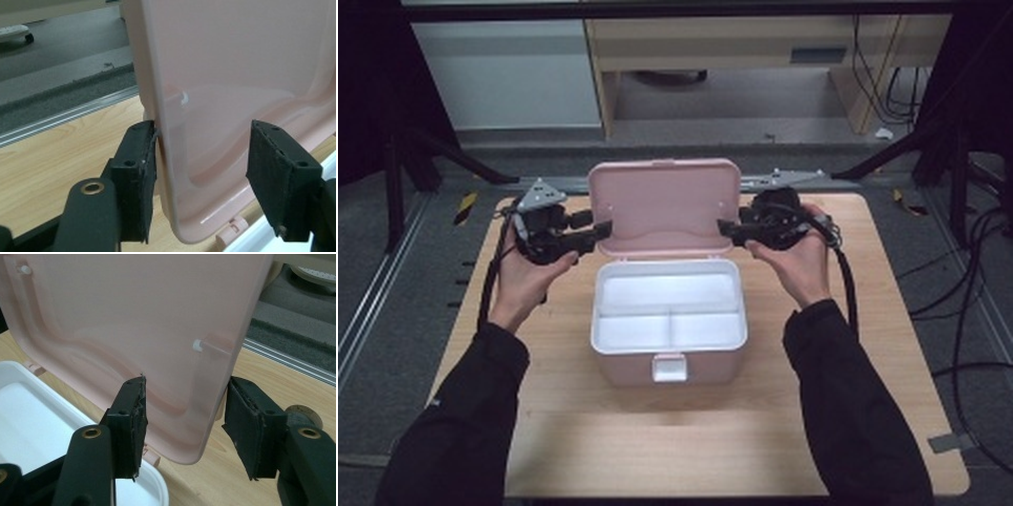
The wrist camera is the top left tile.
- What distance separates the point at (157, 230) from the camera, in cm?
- It's 28.6 centimeters away.
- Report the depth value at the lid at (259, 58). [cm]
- 17.3 centimeters from the camera.
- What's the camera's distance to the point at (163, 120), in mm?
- Maybe 101 millimeters.
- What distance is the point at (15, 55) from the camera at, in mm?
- It's about 1615 millimeters away.
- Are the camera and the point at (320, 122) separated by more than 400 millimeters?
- no
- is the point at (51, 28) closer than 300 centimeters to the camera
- yes
